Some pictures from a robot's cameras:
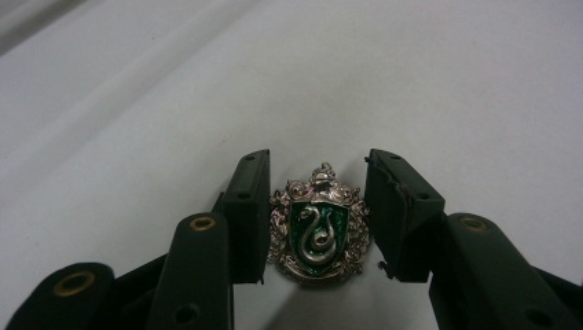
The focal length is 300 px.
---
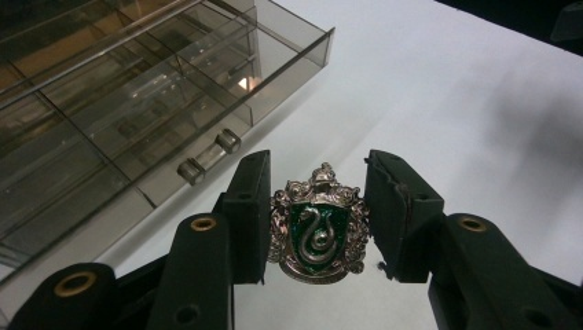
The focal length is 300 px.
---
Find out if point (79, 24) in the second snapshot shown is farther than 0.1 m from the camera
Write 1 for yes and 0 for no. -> 1
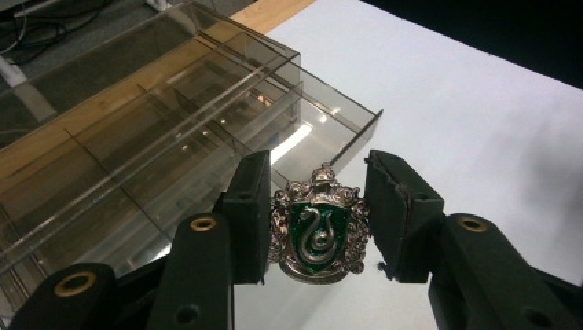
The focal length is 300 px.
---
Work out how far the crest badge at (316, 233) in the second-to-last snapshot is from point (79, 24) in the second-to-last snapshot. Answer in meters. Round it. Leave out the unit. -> 0.29
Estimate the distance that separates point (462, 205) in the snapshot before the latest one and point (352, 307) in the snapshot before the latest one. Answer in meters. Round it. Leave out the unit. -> 0.12
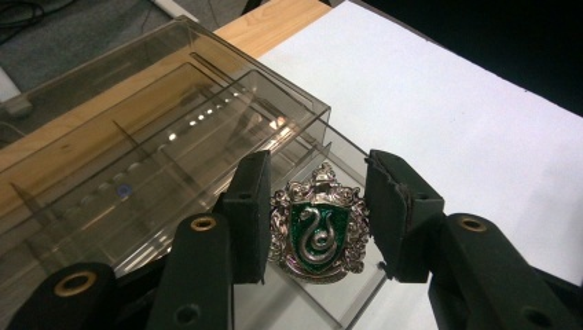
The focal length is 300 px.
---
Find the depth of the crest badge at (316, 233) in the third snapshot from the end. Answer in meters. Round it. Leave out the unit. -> 0.08
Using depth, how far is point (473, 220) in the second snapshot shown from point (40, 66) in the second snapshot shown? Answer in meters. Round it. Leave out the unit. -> 0.33
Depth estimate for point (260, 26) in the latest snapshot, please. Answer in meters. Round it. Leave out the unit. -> 0.40
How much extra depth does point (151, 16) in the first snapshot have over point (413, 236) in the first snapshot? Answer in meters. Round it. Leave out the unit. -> 0.08
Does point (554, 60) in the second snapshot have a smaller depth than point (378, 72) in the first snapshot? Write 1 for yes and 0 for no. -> 0
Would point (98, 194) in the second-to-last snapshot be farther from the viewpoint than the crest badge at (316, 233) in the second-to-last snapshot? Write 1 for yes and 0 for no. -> 1
